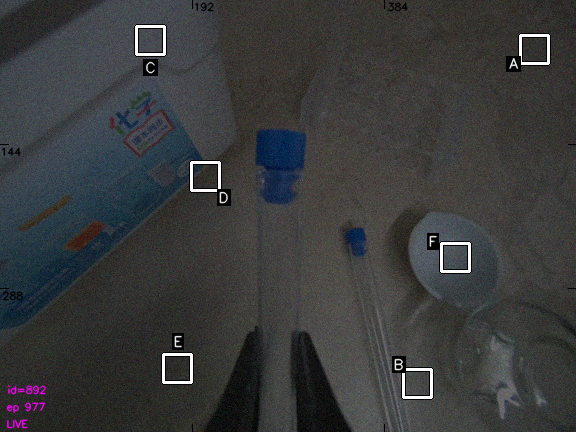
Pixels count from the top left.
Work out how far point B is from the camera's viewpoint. around 18.2cm
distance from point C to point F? around 24.2cm
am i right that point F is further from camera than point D nope
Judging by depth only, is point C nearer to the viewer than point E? yep
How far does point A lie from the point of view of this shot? around 26.9cm
